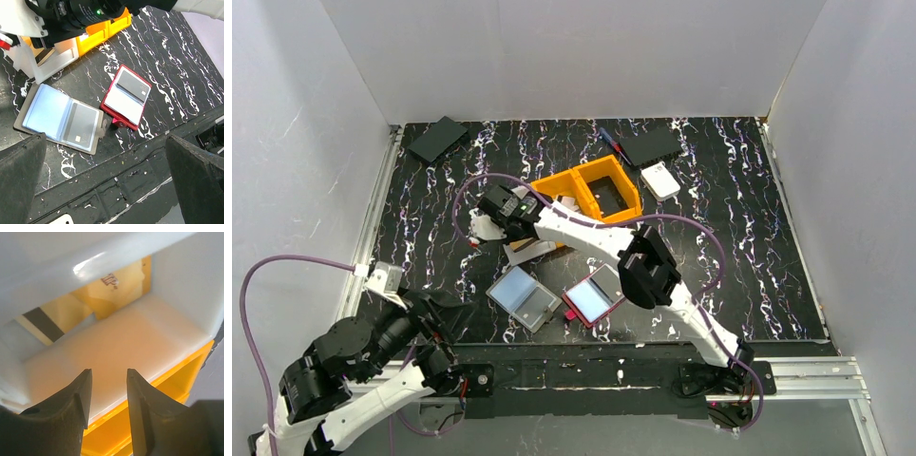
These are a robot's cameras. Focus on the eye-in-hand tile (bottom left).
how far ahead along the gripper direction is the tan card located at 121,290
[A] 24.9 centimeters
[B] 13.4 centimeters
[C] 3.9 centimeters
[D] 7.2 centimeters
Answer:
[D]
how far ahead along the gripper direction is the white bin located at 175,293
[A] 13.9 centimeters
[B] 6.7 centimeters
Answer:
[B]
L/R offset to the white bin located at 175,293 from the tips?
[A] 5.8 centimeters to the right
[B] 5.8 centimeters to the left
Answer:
[A]
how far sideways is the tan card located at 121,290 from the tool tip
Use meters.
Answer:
0.011 meters to the right
